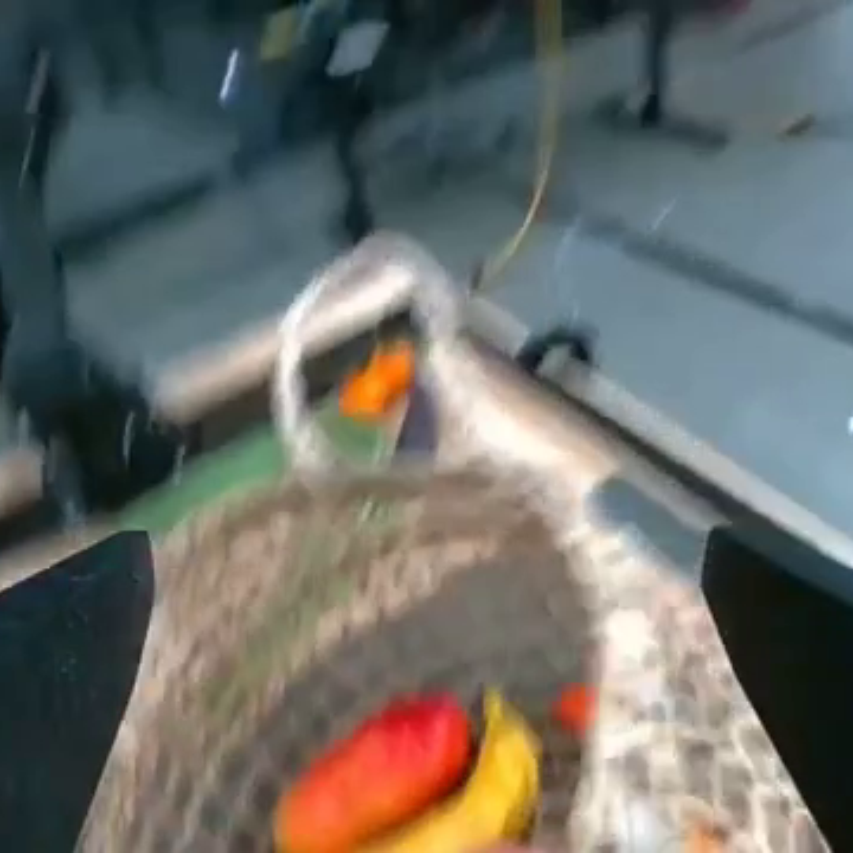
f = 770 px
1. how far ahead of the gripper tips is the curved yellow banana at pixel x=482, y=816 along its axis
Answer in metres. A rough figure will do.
about 0.18 m
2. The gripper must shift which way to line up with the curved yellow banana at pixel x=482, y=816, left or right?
right
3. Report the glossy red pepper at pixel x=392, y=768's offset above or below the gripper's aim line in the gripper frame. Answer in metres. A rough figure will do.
down: 0.23 m
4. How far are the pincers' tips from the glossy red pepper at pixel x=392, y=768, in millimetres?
about 306 mm
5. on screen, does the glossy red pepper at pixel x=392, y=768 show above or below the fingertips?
below
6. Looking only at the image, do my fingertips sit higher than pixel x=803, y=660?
yes
